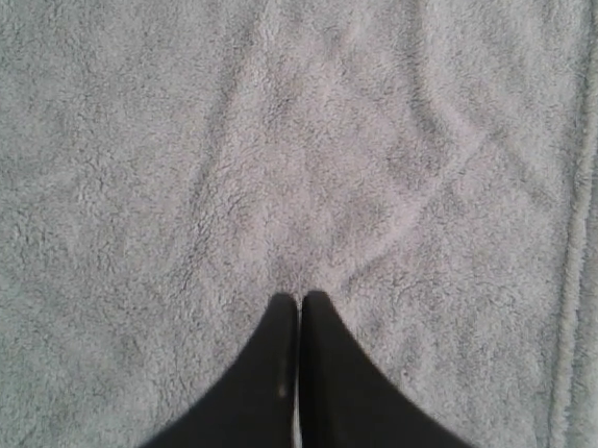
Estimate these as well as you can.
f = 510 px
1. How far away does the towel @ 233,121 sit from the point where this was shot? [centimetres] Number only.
21.2
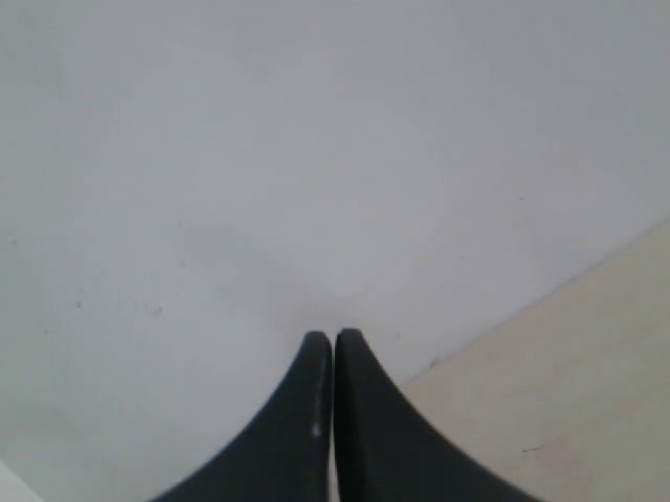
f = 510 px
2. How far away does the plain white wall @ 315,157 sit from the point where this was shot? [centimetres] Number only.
60.7
